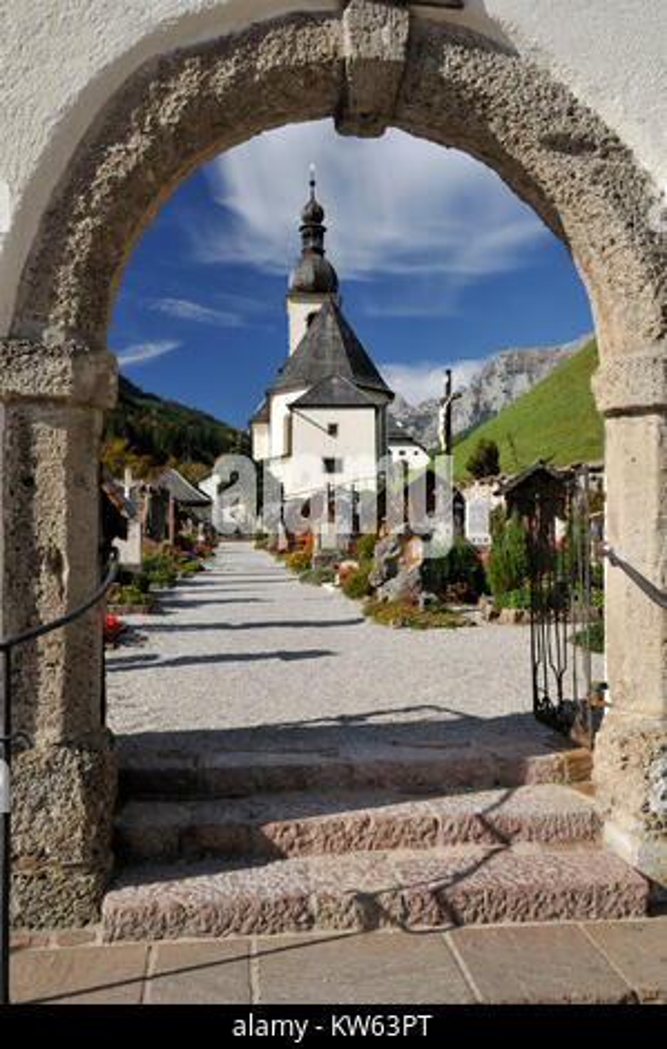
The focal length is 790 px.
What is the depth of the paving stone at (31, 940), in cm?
290.0
